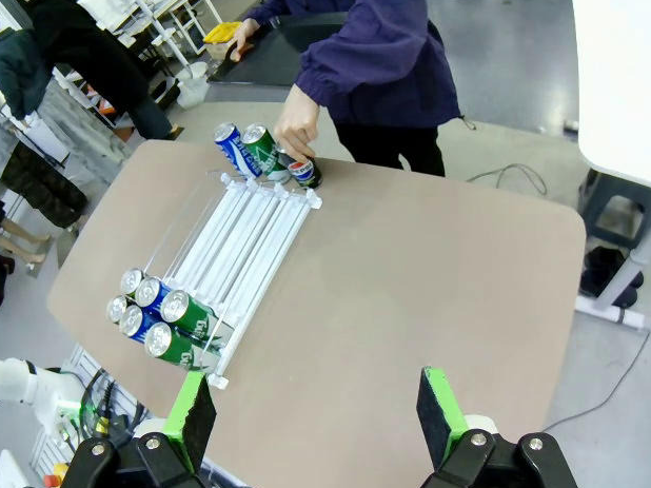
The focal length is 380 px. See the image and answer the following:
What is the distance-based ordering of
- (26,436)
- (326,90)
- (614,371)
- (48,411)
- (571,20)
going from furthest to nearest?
(571,20) → (26,436) → (614,371) → (48,411) → (326,90)

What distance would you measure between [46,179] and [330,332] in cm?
261.6

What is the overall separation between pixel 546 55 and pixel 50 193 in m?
3.456

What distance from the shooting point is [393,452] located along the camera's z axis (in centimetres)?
46.3

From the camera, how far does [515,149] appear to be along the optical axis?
5.510ft

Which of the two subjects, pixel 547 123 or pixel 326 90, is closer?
pixel 326 90

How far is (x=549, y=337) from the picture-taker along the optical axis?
46.7cm

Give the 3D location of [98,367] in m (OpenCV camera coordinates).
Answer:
(-0.618, 0.330, 0.881)

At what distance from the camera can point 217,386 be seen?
59.2 cm

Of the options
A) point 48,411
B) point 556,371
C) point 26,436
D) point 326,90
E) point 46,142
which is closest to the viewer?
point 556,371

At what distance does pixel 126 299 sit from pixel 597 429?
1474 millimetres

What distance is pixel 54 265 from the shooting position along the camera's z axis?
2527mm

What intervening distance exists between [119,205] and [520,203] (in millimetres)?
976

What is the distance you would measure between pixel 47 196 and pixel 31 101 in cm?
81.1

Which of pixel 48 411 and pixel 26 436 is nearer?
pixel 48 411

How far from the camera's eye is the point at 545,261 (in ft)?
1.708

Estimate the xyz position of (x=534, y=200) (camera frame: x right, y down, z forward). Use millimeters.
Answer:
(348, -74, 575)

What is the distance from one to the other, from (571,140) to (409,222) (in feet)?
5.028

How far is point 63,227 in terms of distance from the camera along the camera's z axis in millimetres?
2482

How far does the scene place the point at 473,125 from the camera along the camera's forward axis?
1817 mm

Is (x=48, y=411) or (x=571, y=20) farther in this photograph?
(x=571, y=20)

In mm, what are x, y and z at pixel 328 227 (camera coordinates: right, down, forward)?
(5, -30, 681)

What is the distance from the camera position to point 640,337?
42.58 inches
